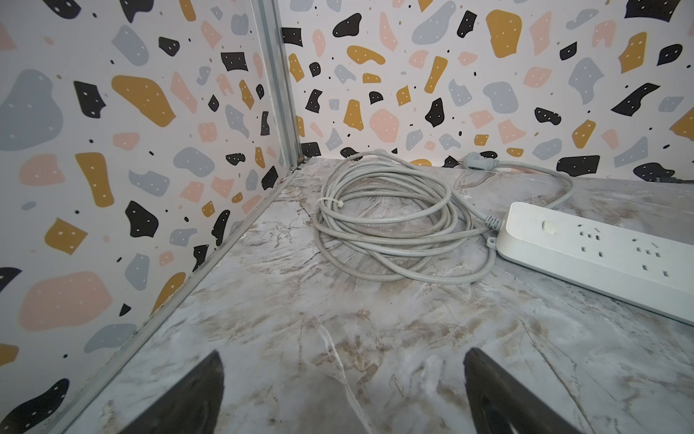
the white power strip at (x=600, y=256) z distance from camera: 230 millimeters
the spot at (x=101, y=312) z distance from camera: 255 millimeters
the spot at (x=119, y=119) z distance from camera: 254 millimeters
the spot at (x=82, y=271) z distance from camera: 239 millimeters
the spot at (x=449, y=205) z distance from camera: 346 millimeters
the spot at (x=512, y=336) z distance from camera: 206 millimeters
